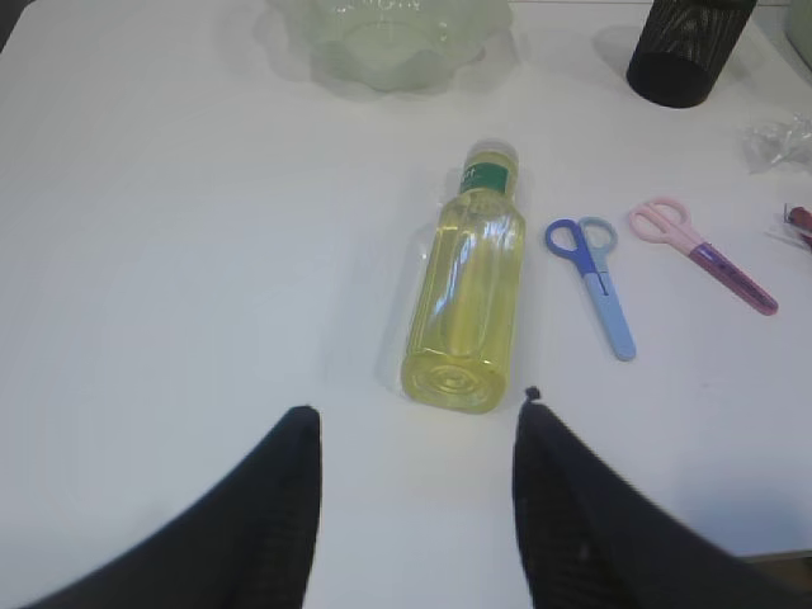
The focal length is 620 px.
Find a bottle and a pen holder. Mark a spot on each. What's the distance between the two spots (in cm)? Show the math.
Bottle: at (454, 368), depth ~ 34.9 cm
Pen holder: at (689, 37), depth ~ 53.4 cm
Gap across the image ~ 33.3 cm
Depth gap = 53.4 - 34.9 = 18.5 cm
Total distance = sqrt(gap across the image**2 + depth gap**2) = sqrt(33.3**2 + 18.5**2) = 38.1 cm
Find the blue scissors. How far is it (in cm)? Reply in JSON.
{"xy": [588, 256], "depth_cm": 45.7}
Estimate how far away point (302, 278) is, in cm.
43.8
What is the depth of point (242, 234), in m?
0.46
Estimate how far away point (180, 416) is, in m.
0.37
